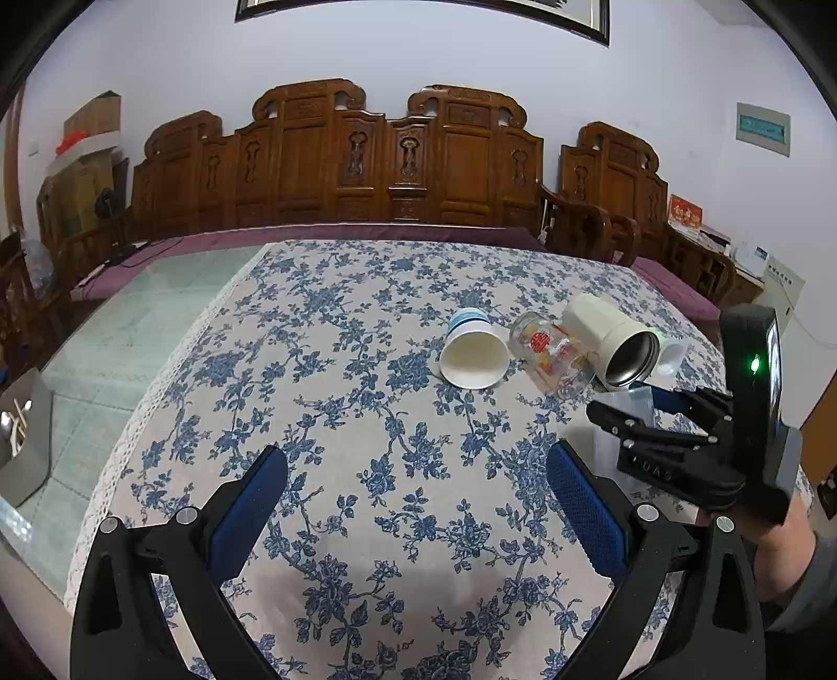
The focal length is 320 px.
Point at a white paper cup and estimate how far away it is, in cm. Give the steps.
Position in the image: (475, 352)
Opposite edges: (445, 342), (509, 358)
Size in the image = √((509 − 445)² + (358 − 342)²) = 66 px
Physical size ≈ 6.9 cm
Distance from the camera = focal length × physical size / size in the image = 320 × 6.9 / 66 = 33.5 cm
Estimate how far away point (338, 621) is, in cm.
15.3
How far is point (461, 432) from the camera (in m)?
0.295
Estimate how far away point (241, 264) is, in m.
0.593
